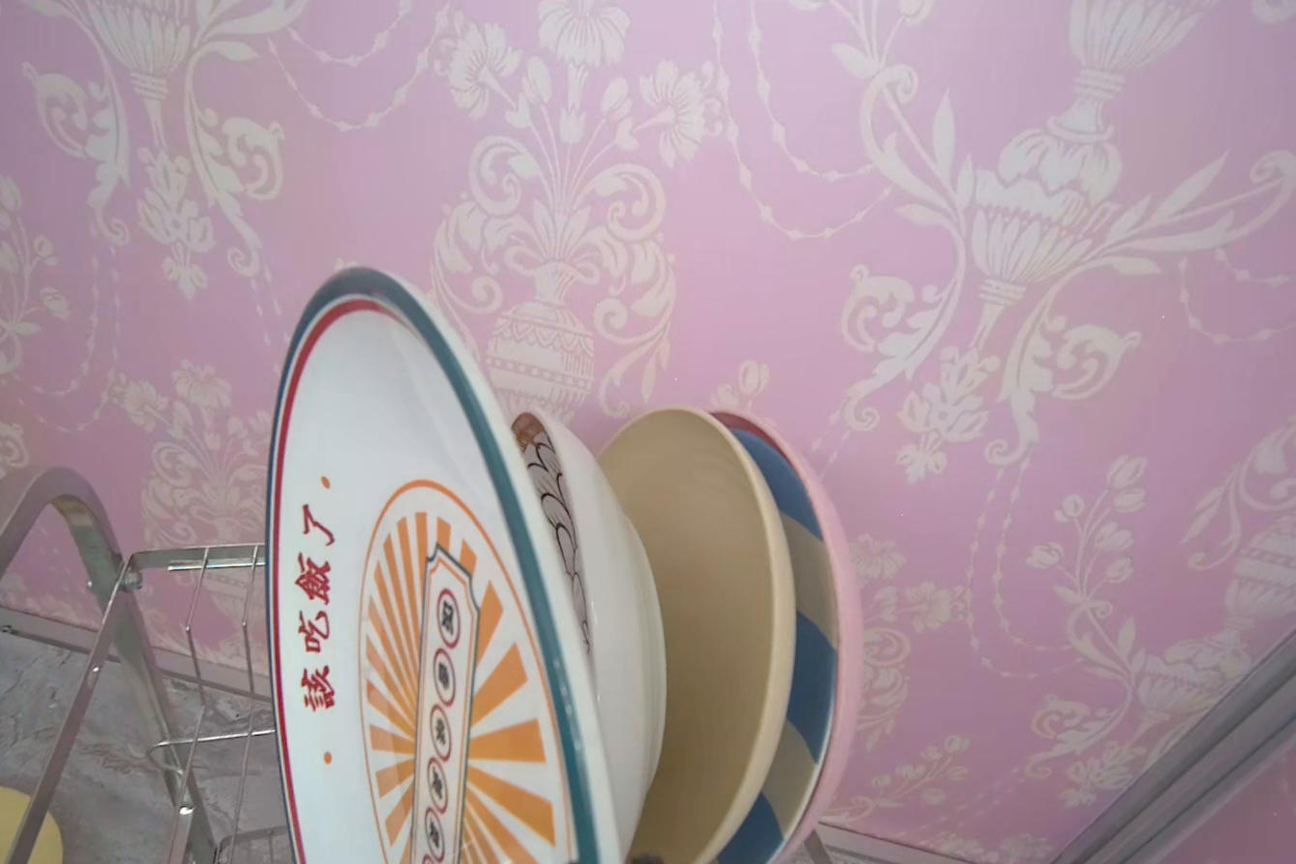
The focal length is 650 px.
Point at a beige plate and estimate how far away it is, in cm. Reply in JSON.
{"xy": [689, 484], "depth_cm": 27.9}
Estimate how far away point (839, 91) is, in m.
0.362
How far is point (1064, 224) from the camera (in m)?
0.377
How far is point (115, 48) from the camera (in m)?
0.413
